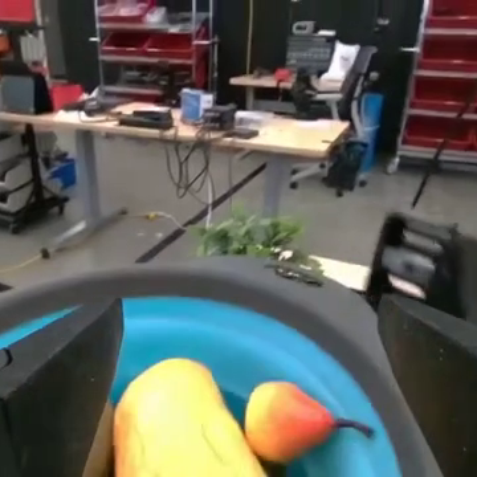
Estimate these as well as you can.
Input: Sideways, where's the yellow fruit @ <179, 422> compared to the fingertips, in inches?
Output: left: 1.0 inches
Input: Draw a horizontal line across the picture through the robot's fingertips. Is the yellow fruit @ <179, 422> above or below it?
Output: below
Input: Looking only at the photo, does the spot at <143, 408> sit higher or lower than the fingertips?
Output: lower
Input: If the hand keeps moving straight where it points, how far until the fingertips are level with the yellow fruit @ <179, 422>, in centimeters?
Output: 3.5 centimeters
